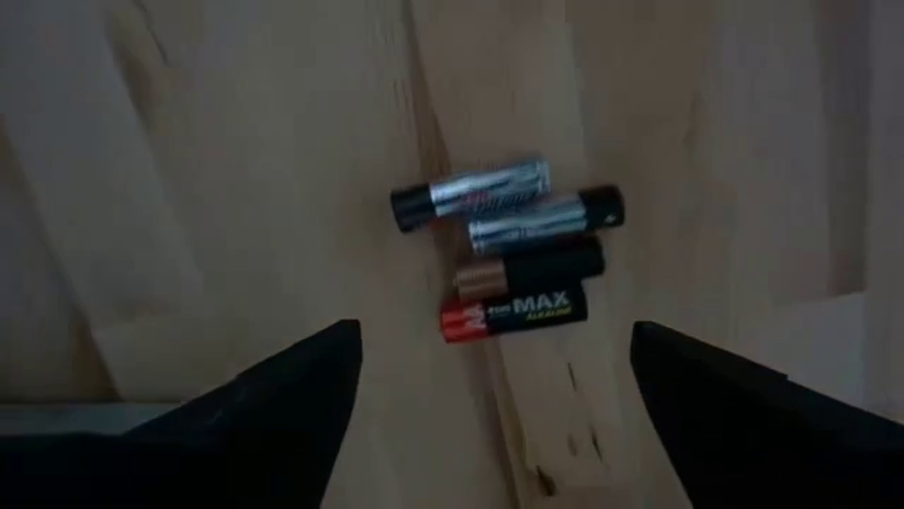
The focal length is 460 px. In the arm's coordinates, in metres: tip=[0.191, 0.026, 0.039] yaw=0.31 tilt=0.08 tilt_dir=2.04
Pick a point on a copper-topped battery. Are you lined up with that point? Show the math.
Copper-topped battery: at (567, 262)
Spot straight below the gripper: (489, 279)
Gap right in the image ≈ 0.025 m
Gap up in the image ≈ 0.006 m
Image right, in the arm's axes = (cos(yaw), sin(yaw)) = (cos(0.31), sin(0.31)) = (0.952, 0.305)
Image up, in the arm's axes = (-sin(yaw), cos(yaw)) = (-0.305, 0.952)
Move = gap right · image right + gap up · image up = 0.025 · (0.952, 0.305) + 0.006 · (-0.305, 0.952) = (0.022, 0.013) m
Goal = tip + move = (0.191, 0.026) + (0.022, 0.013) = (0.213, 0.039) m
Length of the move = √(0.022² + 0.013²) = 0.026 m
Lined up (within 0.02 m)? 0.026 ≥ 0.02, so no
